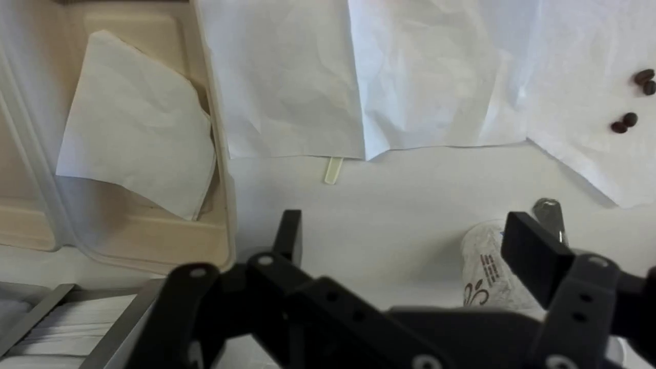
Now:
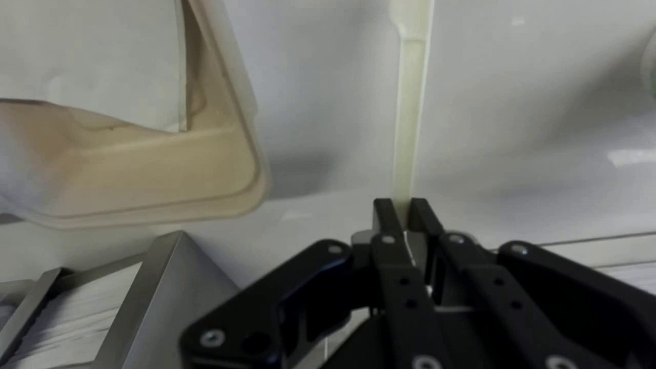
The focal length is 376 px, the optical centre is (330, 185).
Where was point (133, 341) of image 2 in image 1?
[119, 346]
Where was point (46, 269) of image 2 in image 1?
[62, 283]
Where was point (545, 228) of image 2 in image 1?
hidden
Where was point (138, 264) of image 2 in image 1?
[133, 295]
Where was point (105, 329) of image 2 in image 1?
[100, 335]
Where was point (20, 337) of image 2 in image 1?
[32, 328]
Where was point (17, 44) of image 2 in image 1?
[120, 156]
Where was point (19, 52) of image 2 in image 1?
[119, 160]
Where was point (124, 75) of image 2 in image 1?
[171, 184]
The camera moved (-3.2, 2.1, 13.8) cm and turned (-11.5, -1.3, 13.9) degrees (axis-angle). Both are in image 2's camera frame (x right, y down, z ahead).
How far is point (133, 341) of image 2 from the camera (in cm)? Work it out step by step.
In image 1: (119, 346)
Lens distortion: small
With the camera's turn undone = (119, 346) rotated by (11.5, 1.3, -13.9) degrees = (177, 302)
Disparity in x = 177 - 133 = 44 px
Pixels from centre = 177 - 330 = -153 px
Depth = (focal length × move right - pixels from centre × move ahead) / disparity = (376 × (-3.2) - (-153) × 13.8) / 44 = (-1203.2 - (-2111.4)) / 44 = 908.2 / 44 = 20.6 cm
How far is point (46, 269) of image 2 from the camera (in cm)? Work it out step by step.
In image 1: (62, 283)
Lens distortion: small
With the camera's turn undone = (62, 283) rotated by (11.5, 1.3, -13.9) degrees = (107, 261)
Disparity in x = 107 - 46 = 61 px
Pixels from centre = 107 - 330 = -223 px
Depth = (focal length × move right - pixels from centre × move ahead) / disparity = (376 × (-3.2) - (-223) × 13.8) / 61 = (-1203.2 - (-3077.4)) / 61 = 1874.2 / 61 = 30.7 cm
